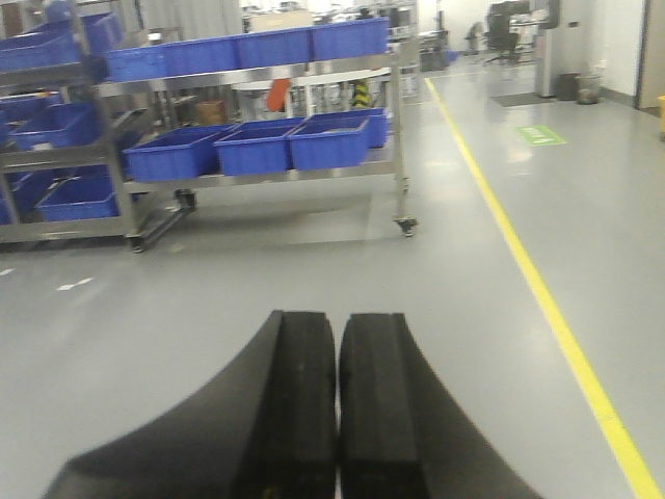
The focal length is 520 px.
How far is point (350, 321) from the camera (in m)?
0.104
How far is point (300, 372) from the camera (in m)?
0.094
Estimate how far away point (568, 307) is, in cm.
185.7
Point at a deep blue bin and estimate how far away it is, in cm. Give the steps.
Location: (255, 151)
Endpoints: (218, 154), (288, 149)
Apparent size = sqrt((288 - 218)^2 + (154 - 149)^2) = 70 px
Actual size: about 33.6 cm
Depth = focal length * actual size / apparent size = 520 * 33.6 / 70 = 249.6 cm
